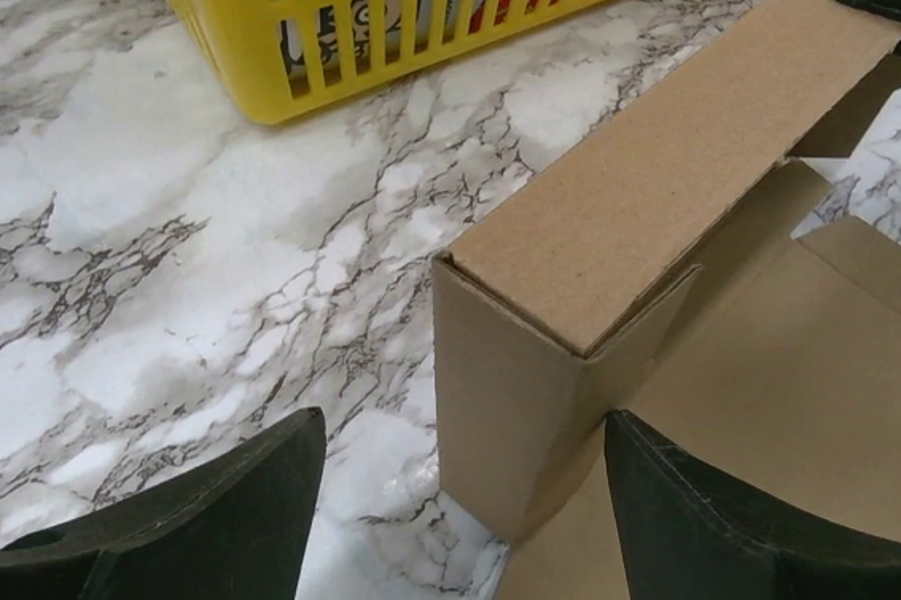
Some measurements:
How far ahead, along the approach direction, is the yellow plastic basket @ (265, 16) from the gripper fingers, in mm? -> 136
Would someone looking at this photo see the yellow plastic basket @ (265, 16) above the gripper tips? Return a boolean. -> True
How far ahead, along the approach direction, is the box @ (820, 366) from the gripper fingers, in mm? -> 79
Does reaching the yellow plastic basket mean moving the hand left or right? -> left
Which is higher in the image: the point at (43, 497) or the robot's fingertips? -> The robot's fingertips
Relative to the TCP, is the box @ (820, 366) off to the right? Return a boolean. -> True
